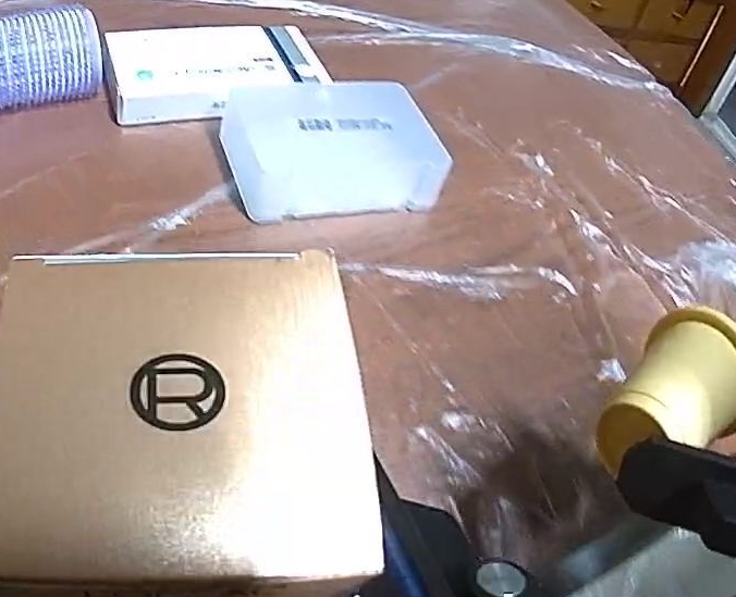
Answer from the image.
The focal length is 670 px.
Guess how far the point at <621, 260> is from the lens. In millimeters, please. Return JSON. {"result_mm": 291}
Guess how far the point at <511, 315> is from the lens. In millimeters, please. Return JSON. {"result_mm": 250}
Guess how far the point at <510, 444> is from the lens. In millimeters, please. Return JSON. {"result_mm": 216}
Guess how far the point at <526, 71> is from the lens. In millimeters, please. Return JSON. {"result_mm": 376}
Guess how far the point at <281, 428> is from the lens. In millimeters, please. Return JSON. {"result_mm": 94}
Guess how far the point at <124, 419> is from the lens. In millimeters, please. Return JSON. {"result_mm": 88}
